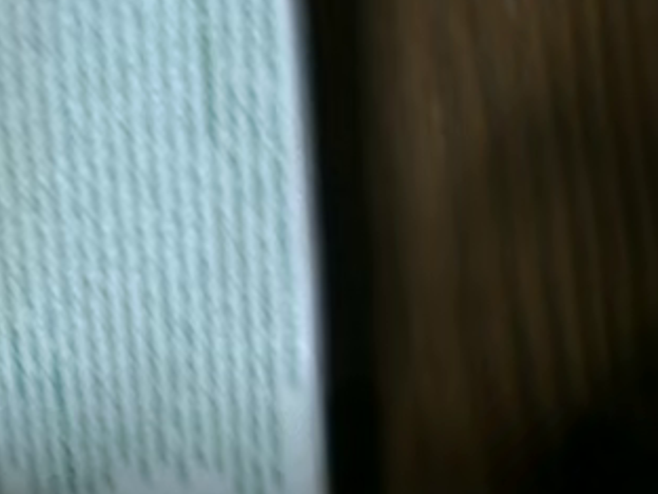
Tell me the distance from the camera to the surface at 650,288.
a: 2.1 inches
b: 4.0 inches

b: 4.0 inches

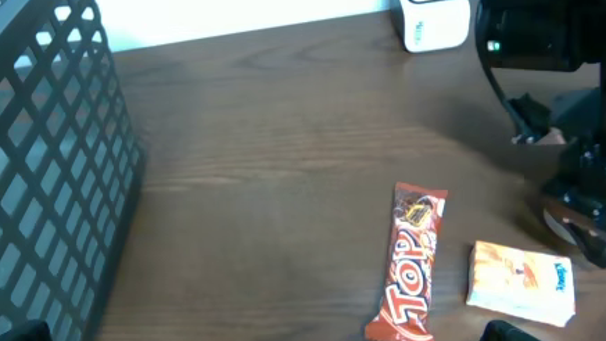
Tell me the distance from the camera to the surface at 569,70.
a: 12.6 inches
b: 6.1 inches
c: 3.0 inches
d: 25.8 inches

a: 12.6 inches

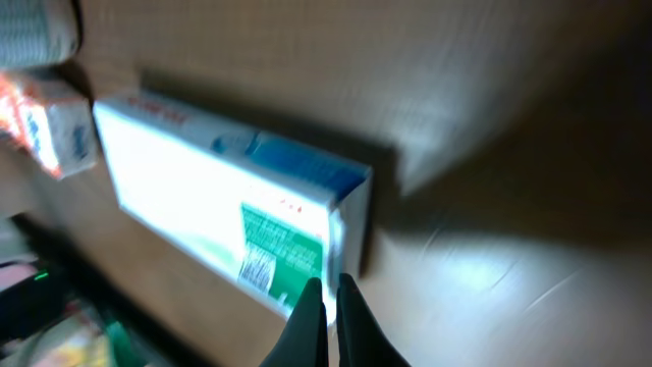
Tell me the distance from the camera to the surface at 448,248.
a: 0.9 inches
b: 3.7 inches
c: 2.3 inches
d: 1.4 inches

b: 3.7 inches

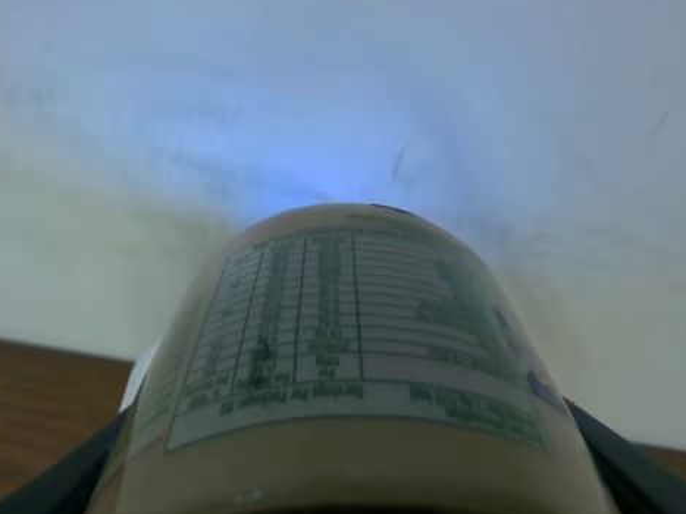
Tell me the distance from the camera to the surface at 672,419.
a: 5.4 inches
b: 11.3 inches

b: 11.3 inches

